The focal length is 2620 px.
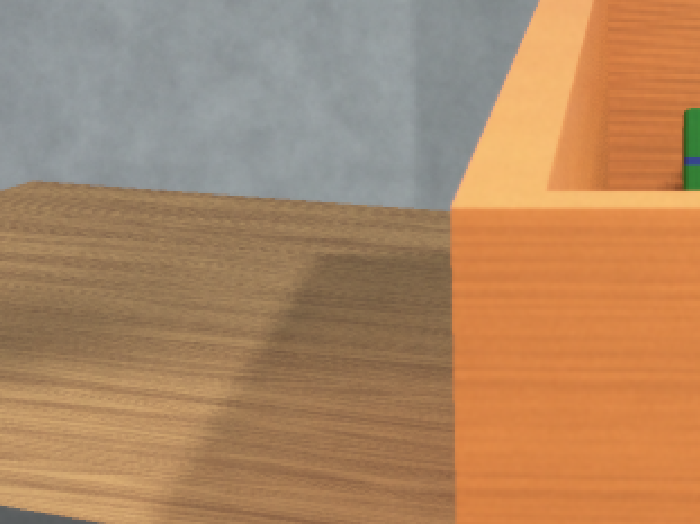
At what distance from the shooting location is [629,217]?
323mm

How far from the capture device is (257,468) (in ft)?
2.10

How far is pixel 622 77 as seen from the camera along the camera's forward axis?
68.9 cm

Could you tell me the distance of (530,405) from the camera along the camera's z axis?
32.9 cm

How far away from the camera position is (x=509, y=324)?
0.33 metres
